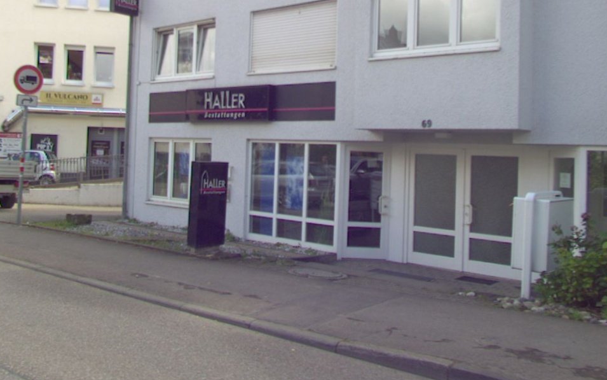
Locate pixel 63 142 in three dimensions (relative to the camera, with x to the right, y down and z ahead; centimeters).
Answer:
(-1024, -198, 2649)

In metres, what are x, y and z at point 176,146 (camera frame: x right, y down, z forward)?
(-2.95, -0.99, 14.52)

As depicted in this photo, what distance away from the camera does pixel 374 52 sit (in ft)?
34.1

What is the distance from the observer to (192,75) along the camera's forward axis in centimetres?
1398

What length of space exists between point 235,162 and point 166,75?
311 centimetres

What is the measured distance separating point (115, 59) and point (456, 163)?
19.9m

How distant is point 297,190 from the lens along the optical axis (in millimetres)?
12409

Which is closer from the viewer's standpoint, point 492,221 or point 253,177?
point 492,221

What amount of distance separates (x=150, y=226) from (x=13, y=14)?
16.2 metres

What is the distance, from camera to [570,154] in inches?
368

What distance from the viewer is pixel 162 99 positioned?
14500 millimetres

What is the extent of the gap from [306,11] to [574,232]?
6282 millimetres

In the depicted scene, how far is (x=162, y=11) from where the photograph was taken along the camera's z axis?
14474mm

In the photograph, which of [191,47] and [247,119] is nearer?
[247,119]

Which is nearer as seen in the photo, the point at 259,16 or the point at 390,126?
the point at 390,126

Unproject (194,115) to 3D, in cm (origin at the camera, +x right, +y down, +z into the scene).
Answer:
(-240, -159, 1380)

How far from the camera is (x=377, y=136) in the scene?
10.9 meters

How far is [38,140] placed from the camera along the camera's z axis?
85.8 ft

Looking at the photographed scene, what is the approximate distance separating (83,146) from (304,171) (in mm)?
17331

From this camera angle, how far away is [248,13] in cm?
1277

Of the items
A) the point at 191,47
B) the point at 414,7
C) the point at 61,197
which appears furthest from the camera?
the point at 61,197

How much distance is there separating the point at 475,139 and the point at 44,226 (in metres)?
8.91

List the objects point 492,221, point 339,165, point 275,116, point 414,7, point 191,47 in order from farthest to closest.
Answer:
1. point 191,47
2. point 275,116
3. point 339,165
4. point 492,221
5. point 414,7
